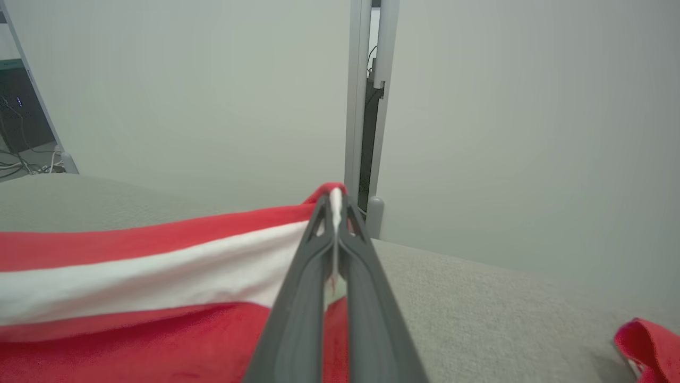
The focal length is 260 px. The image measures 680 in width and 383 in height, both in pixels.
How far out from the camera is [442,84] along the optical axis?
0.49 m

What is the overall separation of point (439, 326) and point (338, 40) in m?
0.49

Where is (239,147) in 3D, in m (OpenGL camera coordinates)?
(-0.253, 0.105, -0.666)

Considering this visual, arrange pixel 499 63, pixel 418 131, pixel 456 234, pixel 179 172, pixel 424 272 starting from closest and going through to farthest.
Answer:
1. pixel 424 272
2. pixel 499 63
3. pixel 418 131
4. pixel 456 234
5. pixel 179 172

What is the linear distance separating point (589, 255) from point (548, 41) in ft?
1.51

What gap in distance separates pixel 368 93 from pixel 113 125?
29.88 inches

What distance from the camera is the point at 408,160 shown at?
1.887 feet

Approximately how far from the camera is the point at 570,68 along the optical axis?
0.42 meters

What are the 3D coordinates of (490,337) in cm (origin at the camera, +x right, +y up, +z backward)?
(12.4, -12.2, -21.0)

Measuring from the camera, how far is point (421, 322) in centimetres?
21.8

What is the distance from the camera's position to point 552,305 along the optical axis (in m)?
0.25

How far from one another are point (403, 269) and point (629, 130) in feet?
1.65

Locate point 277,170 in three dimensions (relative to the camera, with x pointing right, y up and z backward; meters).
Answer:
(-0.156, 0.047, -0.665)

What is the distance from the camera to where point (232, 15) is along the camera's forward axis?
525 mm

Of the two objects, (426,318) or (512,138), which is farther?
(512,138)

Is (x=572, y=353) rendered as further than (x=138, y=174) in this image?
No

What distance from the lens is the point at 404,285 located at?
0.26 metres

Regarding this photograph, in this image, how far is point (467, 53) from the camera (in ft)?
1.49

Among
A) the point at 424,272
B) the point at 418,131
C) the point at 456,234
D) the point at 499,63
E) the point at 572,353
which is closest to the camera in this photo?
the point at 572,353

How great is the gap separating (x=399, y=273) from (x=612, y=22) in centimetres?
51.1

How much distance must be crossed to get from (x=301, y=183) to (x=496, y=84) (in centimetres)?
46.1

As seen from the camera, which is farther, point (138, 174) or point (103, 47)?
point (138, 174)

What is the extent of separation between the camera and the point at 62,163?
3.001 ft
